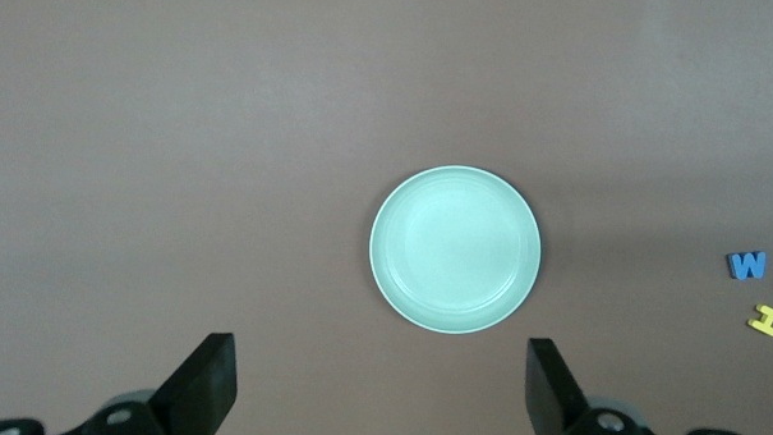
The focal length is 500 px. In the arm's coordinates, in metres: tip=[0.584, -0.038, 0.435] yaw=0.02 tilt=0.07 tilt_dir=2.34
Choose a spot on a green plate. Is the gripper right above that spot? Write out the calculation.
Green plate: at (455, 250)
Where the gripper would land: (421, 212)
Offset right in the image ~ 0.040 m
Offset up in the image ~ -0.047 m
Image right, in the arm's axes = (cos(yaw), sin(yaw)) = (cos(0.02), sin(0.02)) = (1.000, 0.020)
Image up, in the arm's axes = (-sin(yaw), cos(yaw)) = (-0.020, 1.000)
Move = offset right * image right + offset up * image up = 0.040 * (1.000, 0.020) + (-0.047) * (-0.020, 1.000) = (0.041, -0.046) m
New position = tip + move = (0.584, -0.038) + (0.041, -0.046) = (0.625, -0.084) m
Distance to move = sqrt(0.041**2 + (-0.046)**2) = 0.062 m
Lined up (within 0.02 m)? 0.062 >= 0.02, so no
